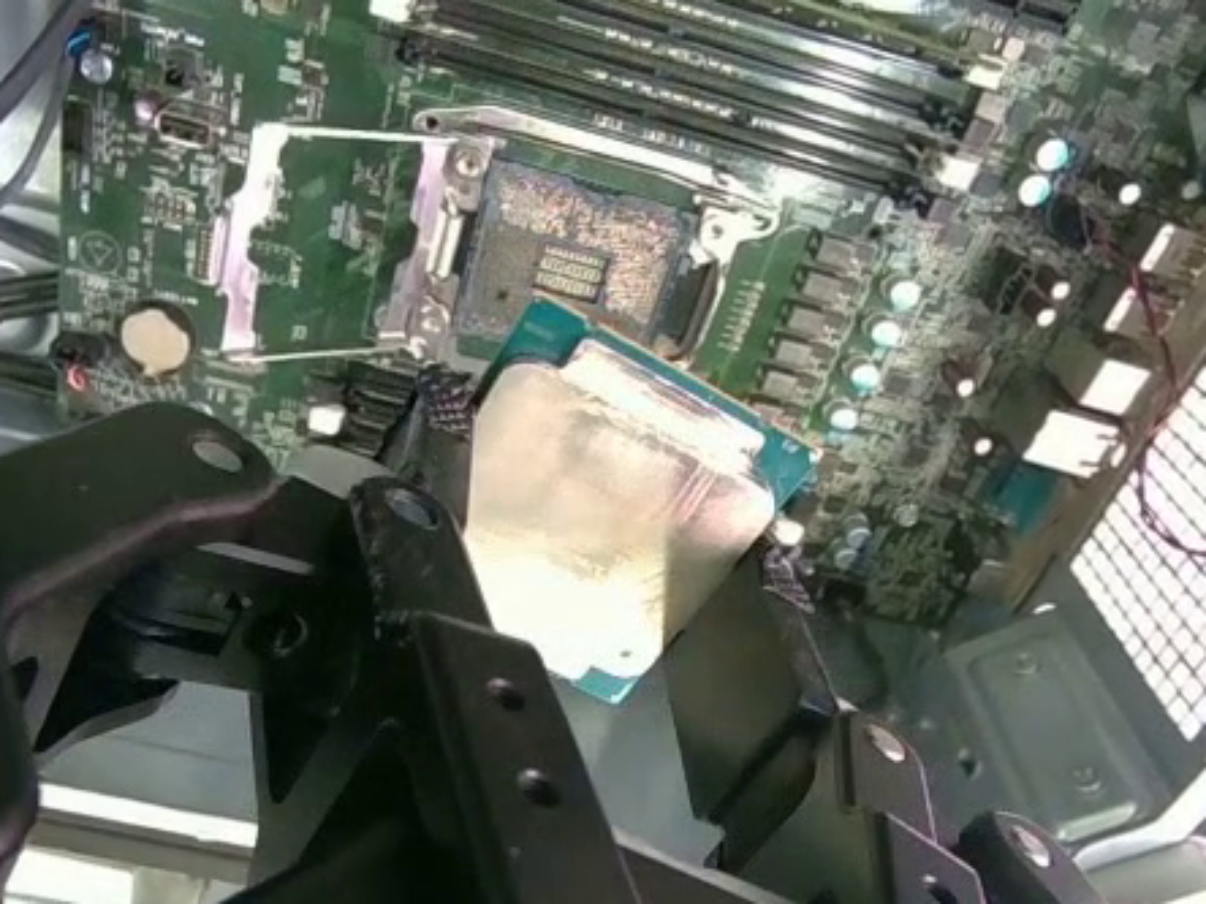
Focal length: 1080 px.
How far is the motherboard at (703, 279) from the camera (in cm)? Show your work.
Real span: about 29.8 cm
Edge pixels: (63, 279), (1115, 279)
Span in pixels = 1115 - 63 = 1052 px
Depth = focal length * real span / span in pixels = 1080 * 29.8 / 1052 = 30.6 cm
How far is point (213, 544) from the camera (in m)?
0.100
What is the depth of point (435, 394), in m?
0.139
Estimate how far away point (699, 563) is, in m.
0.146
